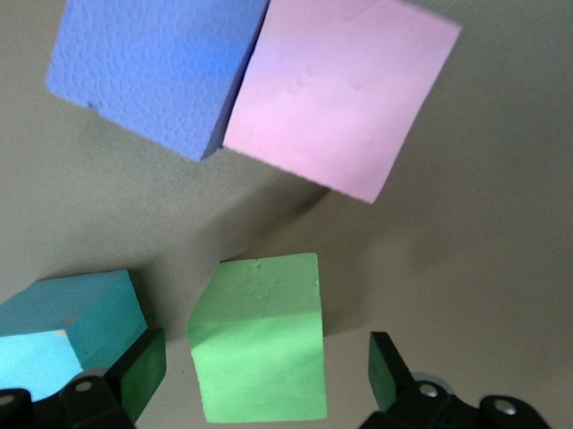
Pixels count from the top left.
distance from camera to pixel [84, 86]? about 118 millimeters
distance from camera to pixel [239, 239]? about 200 millimeters
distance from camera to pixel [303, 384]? about 159 millimeters
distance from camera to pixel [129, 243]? about 203 millimeters
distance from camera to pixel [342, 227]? about 196 millimeters
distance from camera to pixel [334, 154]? about 123 millimeters
